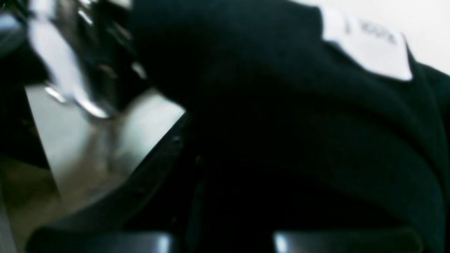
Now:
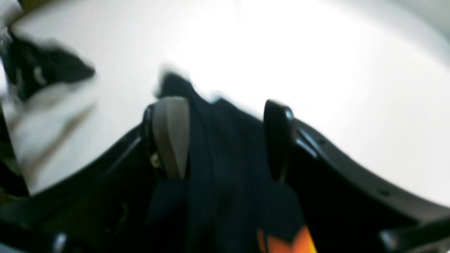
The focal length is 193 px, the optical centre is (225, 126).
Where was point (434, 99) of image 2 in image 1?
out of view
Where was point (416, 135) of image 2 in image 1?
out of view
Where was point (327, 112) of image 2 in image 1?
[443, 54]
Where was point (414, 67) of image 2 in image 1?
out of view
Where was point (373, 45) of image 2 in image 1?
out of view
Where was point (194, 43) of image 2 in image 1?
out of view
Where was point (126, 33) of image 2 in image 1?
out of view
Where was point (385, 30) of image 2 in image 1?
out of view
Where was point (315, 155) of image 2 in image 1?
on the gripper
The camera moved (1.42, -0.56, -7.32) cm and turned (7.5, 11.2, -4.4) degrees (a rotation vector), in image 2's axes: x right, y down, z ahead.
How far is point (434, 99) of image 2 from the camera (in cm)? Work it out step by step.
Match in image 1: out of view, so can't triangulate
Estimated depth ≈ 31.1 cm
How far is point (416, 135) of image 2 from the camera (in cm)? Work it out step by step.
Match in image 1: out of view, so can't triangulate
Estimated depth ≈ 27.4 cm
